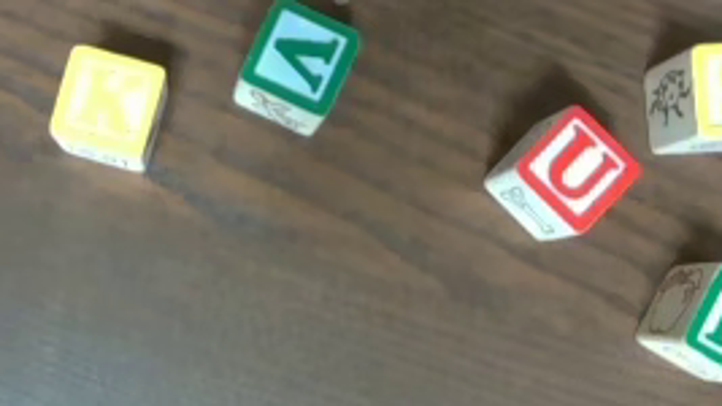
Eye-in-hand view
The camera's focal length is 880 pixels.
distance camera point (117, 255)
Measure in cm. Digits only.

29.0

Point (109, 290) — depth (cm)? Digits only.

28.8

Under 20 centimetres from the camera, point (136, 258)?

No

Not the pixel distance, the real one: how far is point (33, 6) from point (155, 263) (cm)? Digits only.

9.9

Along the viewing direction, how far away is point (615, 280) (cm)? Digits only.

32.2

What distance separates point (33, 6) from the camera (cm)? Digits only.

29.4

